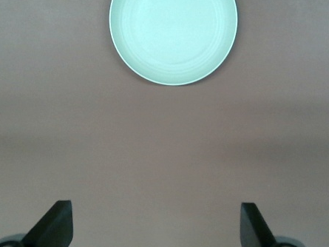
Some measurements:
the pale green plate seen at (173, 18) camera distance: 509 mm
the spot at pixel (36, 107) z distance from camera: 572 mm
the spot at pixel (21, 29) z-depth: 533 mm
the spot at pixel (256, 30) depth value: 510 mm
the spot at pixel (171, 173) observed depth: 593 mm
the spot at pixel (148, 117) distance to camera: 565 mm
